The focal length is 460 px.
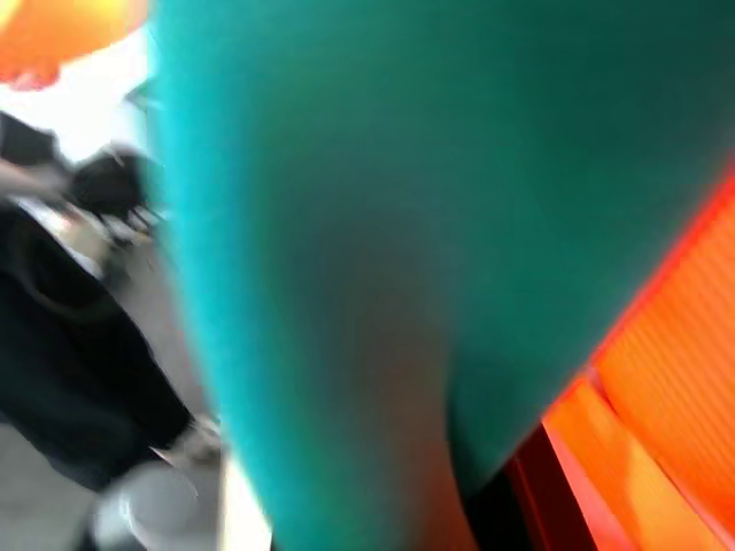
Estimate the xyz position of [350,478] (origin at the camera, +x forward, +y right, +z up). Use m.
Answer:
(0.077, -0.002, -0.035)

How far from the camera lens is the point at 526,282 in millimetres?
66

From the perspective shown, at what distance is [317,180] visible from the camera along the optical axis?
7.5 cm

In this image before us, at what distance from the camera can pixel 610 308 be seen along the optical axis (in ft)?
0.232

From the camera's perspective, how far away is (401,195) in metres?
0.075

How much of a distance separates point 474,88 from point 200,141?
4.3cm

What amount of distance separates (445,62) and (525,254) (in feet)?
0.102

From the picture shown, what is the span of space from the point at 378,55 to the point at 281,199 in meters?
0.027

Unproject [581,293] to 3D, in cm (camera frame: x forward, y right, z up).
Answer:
(6.6, 3.2, -0.3)

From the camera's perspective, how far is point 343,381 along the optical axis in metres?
0.079

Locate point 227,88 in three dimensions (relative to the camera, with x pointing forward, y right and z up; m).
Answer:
(0.064, -0.019, 0.027)

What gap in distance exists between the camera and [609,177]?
63 mm

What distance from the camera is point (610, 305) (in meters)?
0.070

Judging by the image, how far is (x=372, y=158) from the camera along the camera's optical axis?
7.4 centimetres

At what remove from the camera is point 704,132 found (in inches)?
2.66

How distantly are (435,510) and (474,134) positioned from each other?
0.063 meters

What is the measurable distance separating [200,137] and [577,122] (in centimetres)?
5.5

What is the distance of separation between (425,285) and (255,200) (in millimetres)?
32
